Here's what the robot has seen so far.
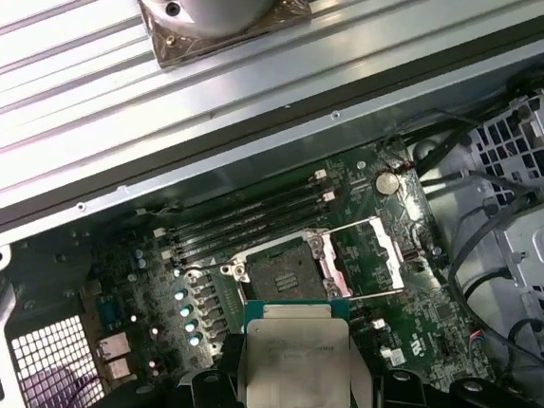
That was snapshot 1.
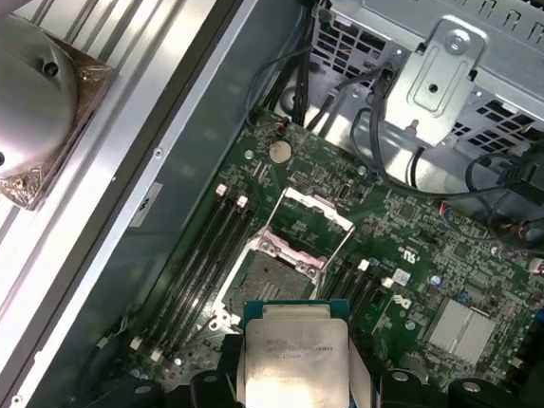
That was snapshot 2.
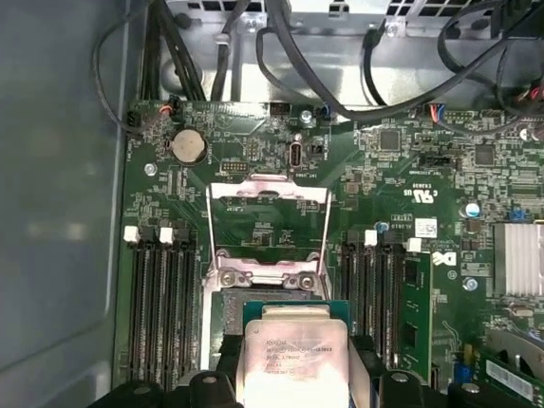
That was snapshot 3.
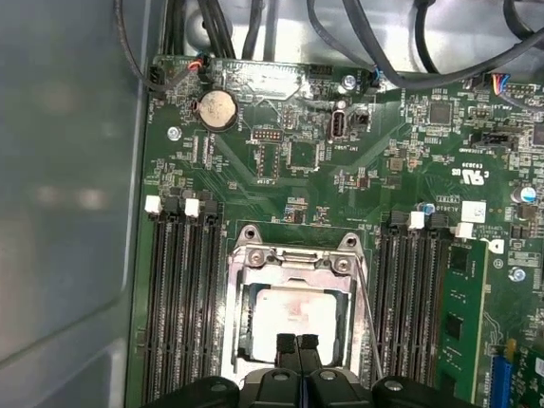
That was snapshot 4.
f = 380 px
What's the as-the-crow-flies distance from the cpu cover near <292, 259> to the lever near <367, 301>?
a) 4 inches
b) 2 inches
b
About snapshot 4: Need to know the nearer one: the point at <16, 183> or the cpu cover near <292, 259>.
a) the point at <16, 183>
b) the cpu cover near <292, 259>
a
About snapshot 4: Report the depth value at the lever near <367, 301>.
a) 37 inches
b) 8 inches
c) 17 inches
b
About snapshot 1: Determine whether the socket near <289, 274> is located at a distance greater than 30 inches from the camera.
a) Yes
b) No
b
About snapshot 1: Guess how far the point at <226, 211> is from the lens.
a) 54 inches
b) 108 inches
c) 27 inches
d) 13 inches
d
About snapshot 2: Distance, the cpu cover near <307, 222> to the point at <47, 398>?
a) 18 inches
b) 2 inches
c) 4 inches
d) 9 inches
d
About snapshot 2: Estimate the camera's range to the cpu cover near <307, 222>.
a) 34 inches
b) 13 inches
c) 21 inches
b
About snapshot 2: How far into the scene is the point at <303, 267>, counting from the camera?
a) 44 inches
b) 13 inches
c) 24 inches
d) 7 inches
b
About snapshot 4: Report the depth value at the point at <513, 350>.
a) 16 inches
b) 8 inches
b
